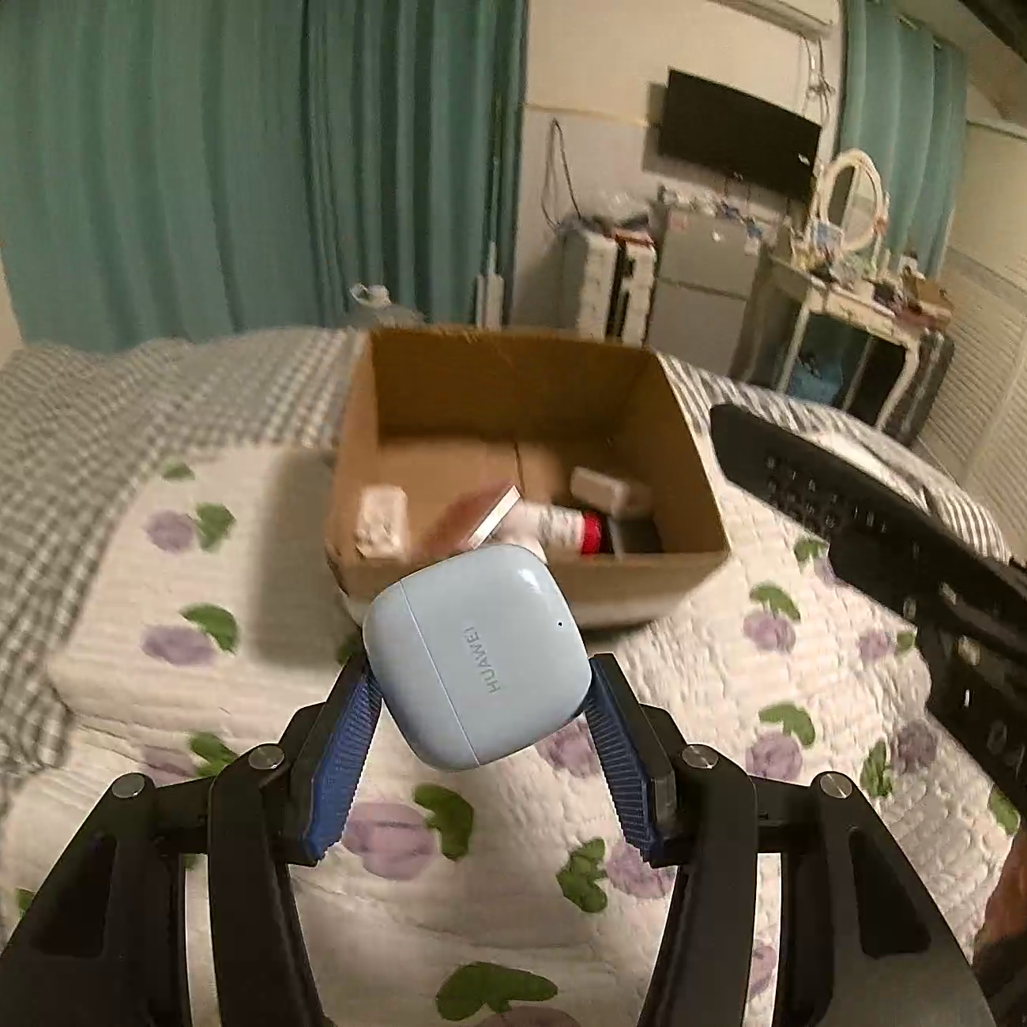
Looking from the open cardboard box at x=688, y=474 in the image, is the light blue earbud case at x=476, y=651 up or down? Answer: down
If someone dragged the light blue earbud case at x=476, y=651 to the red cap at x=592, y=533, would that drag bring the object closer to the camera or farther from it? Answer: farther
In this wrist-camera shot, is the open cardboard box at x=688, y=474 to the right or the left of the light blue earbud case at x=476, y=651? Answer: right
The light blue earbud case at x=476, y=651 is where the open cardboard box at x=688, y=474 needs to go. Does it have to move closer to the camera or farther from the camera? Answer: closer
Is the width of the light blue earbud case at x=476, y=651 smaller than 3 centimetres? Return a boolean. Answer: False
